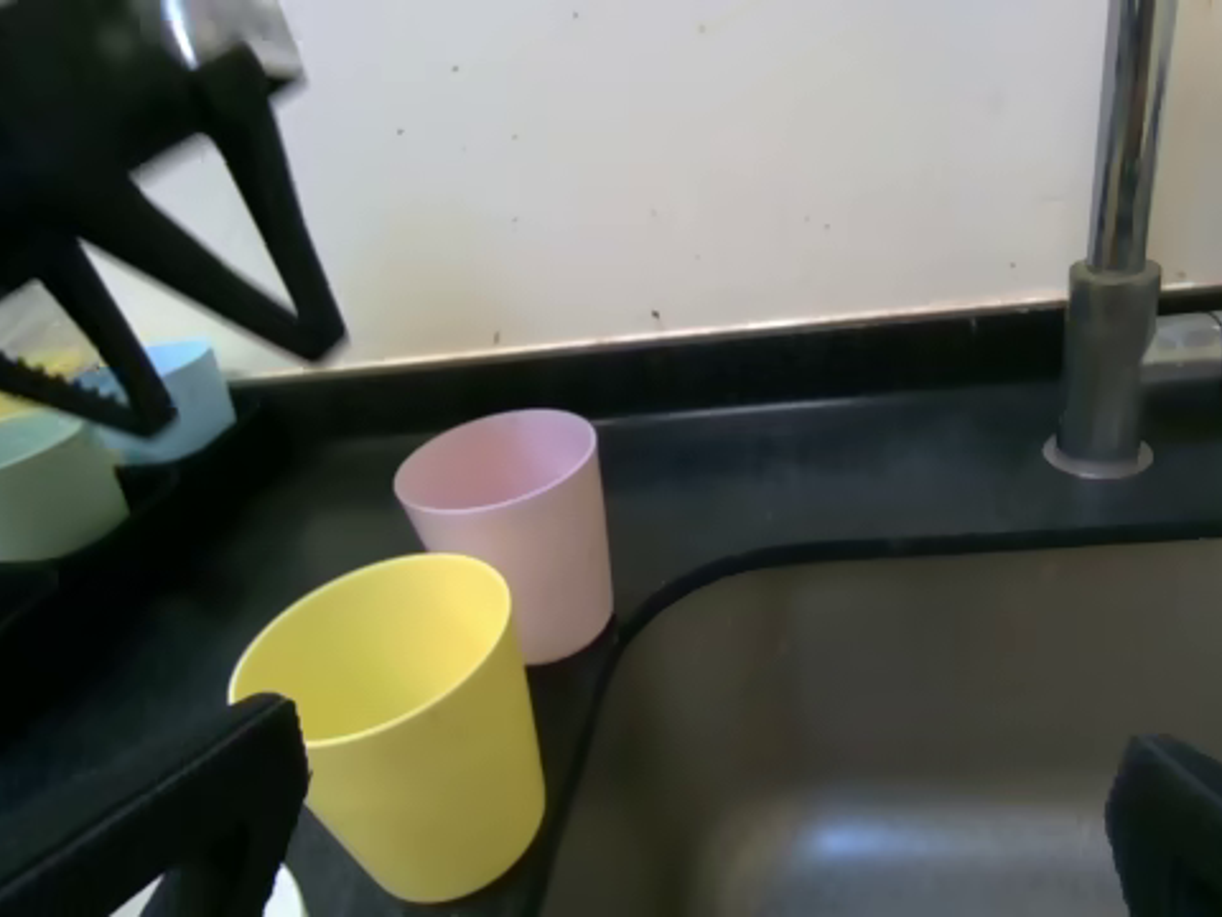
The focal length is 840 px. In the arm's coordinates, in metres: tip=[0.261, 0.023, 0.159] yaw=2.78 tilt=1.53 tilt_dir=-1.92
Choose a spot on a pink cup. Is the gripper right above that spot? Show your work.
Pink cup: at (474, 475)
Going straight down, the gripper lands: below the picture
Gap right in the picture ~ -0.116 m
Gap up in the picture ~ 0.224 m
Picture right, in the arm's axes = (cos(yaw), sin(yaw)) = (cos(2.78), sin(2.78)) = (-0.935, 0.354)
Picture up, in the arm's axes = (-sin(yaw), cos(yaw)) = (-0.354, -0.935)
Move = gap right * picture right + gap up * picture up = -0.116 * (-0.935, 0.354) + 0.224 * (-0.354, -0.935) = (0.029, -0.251) m
New position = tip + move = (0.261, 0.023) + (0.029, -0.251) = (0.290, -0.228) m
Distance to move = sqrt(0.029**2 + (-0.251)**2) = 0.253 m
Lined up (within 0.02 m)? 0.253 >= 0.02, so no
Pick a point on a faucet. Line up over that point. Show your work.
Faucet: at (1131, 352)
Going straight down, the gripper lands: below the picture
Gap right in the picture ~ 0.169 m
Gap up in the picture ~ 0.283 m
Picture right, in the arm's axes = (cos(yaw), sin(yaw)) = (cos(2.78), sin(2.78)) = (-0.935, 0.354)
Picture up, in the arm's axes = (-sin(yaw), cos(yaw)) = (-0.354, -0.935)
Move = gap right * picture right + gap up * picture up = 0.169 * (-0.935, 0.354) + 0.283 * (-0.354, -0.935) = (-0.258, -0.205) m
New position = tip + move = (0.261, 0.023) + (-0.258, -0.205) = (0.003, -0.182) m
Distance to move = sqrt((-0.258)**2 + (-0.205)**2) = 0.330 m
Lined up before moving (within 0.02 m)? 0.330 >= 0.02, so no
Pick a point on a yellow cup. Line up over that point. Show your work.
Yellow cup: at (390, 653)
Going straight down, the gripper lands: below the picture
Gap right in the picture ~ -0.122 m
Gap up in the picture ~ 0.131 m
Picture right, in the arm's axes = (cos(yaw), sin(yaw)) = (cos(2.78), sin(2.78)) = (-0.935, 0.354)
Picture up, in the arm's axes = (-sin(yaw), cos(yaw)) = (-0.354, -0.935)
Move = gap right * picture right + gap up * picture up = -0.122 * (-0.935, 0.354) + 0.131 * (-0.354, -0.935) = (0.068, -0.166) m
New position = tip + move = (0.261, 0.023) + (0.068, -0.166) = (0.329, -0.143) m
Distance to move = sqrt(0.068**2 + (-0.166)**2) = 0.179 m
Lined up before moving (within 0.02 m)? 0.179 >= 0.02, so no
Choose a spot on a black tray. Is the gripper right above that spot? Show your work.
Black tray: at (6, 625)
Going straight down, the gripper lands: below the picture
Gap right in the picture ~ -0.317 m
Gap up in the picture ~ 0.189 m
Picture right, in the arm's axes = (cos(yaw), sin(yaw)) = (cos(2.78), sin(2.78)) = (-0.935, 0.354)
Picture up, in the arm's axes = (-sin(yaw), cos(yaw)) = (-0.354, -0.935)
Move = gap right * picture right + gap up * picture up = -0.317 * (-0.935, 0.354) + 0.189 * (-0.354, -0.935) = (0.229, -0.289) m
New position = tip + move = (0.261, 0.023) + (0.229, -0.289) = (0.490, -0.266) m
Distance to move = sqrt(0.229**2 + (-0.289)**2) = 0.369 m
Lined up (within 0.02 m)? 0.369 >= 0.02, so no
